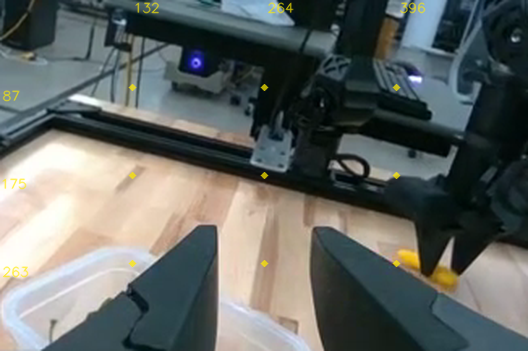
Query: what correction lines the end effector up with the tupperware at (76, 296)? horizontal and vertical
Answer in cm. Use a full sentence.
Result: The sideways and vertical offset from the gripper's axis to the tupperware at (76, 296) is 10.6 cm to the left and 15.4 cm down.
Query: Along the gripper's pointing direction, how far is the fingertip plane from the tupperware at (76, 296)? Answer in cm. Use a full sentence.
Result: The forward offset of the tupperware at (76, 296) from the gripper's fingertips along the approach axis is 20.2 cm.
